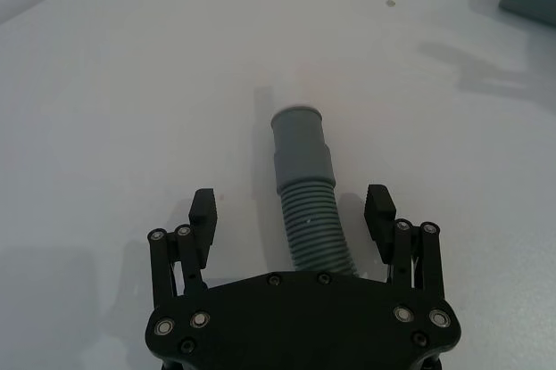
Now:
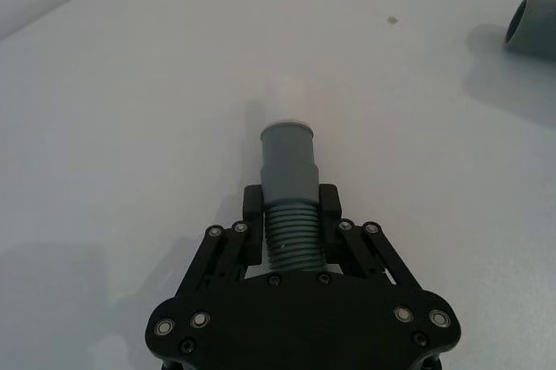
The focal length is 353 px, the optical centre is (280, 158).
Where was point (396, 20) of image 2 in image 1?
[394, 3]
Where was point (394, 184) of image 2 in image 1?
[392, 153]
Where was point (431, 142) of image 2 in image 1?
[427, 115]
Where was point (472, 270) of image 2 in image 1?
[466, 232]
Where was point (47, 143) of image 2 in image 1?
[55, 114]
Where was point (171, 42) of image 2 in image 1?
[176, 21]
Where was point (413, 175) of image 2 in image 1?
[410, 145]
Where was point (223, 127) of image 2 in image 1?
[227, 100]
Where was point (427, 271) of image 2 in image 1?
hidden
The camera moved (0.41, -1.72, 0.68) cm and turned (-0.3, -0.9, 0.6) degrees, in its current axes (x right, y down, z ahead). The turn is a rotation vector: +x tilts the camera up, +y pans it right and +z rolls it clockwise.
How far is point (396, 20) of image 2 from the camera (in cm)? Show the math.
In image 1: (394, 3)
Lens distortion: small
Corrected for the turn = (394, 3) rotated by (0.3, 0.9, -0.6) degrees = (399, -1)
Disparity in y = -1 − 20 = -21 px
Pixels from centre = -1 − 158 = -159 px
Depth = (focal length × move down − pixels from centre × move ahead) / disparity = (353 × (-1.72) − (-159) × 0.68) / (-21) = (-607.16 − (-108.12)) / (-21) = -499.04 / (-21) = 23.8 cm
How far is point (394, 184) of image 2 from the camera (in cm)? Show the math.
In image 1: (392, 153)
Lens distortion: small
Corrected for the turn = (392, 153) rotated by (0.3, 0.9, -0.6) degrees = (398, 150)
Disparity in y = 150 − 184 = -34 px
Pixels from centre = 150 − 158 = -8 px
Depth = (focal length × move down − pixels from centre × move ahead) / disparity = (353 × (-1.72) − (-8) × 0.68) / (-34) = (-607.16 − (-5.44)) / (-34) = -601.72 / (-34) = 17.7 cm
